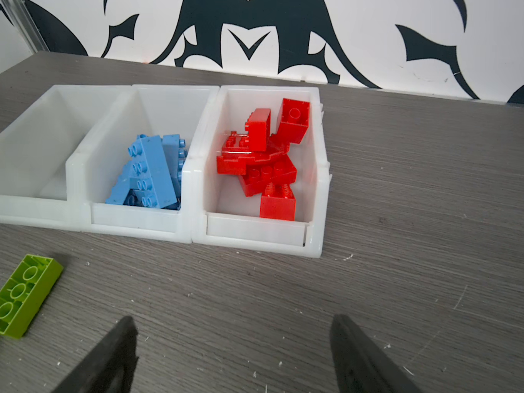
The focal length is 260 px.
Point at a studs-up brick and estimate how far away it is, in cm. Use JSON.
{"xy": [278, 199], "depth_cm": 23.5}
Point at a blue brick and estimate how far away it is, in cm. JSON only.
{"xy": [145, 151], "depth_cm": 26.3}
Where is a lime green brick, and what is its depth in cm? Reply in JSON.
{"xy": [17, 303], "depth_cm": 23.7}
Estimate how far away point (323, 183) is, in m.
0.22
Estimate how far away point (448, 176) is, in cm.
31.5
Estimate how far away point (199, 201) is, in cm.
23.6
